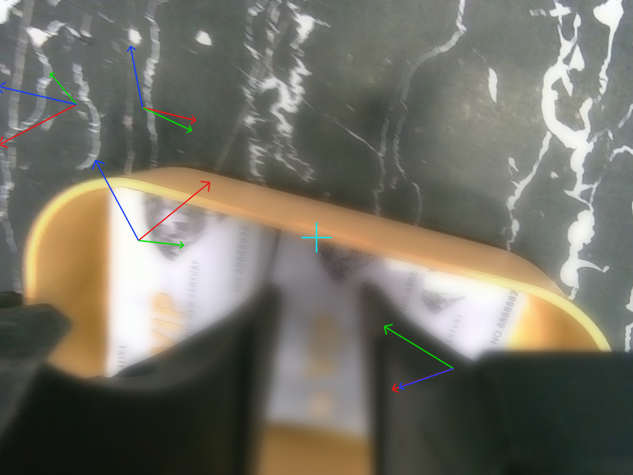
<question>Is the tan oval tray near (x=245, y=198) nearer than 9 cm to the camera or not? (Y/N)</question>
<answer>N</answer>
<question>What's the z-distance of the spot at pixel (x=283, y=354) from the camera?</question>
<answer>16.8 cm</answer>
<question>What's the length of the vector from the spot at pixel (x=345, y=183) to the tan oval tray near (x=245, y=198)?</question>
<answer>4.0 cm</answer>
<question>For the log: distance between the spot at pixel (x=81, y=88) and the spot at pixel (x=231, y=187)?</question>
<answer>7.7 cm</answer>
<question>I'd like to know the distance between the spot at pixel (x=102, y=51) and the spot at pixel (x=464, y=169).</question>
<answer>14.0 cm</answer>
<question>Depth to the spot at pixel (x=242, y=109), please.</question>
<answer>16.0 cm</answer>
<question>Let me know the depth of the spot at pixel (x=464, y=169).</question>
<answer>15.0 cm</answer>
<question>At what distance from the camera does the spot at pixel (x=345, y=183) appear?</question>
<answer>16.0 cm</answer>
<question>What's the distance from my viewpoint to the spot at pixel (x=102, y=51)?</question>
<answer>16.4 cm</answer>
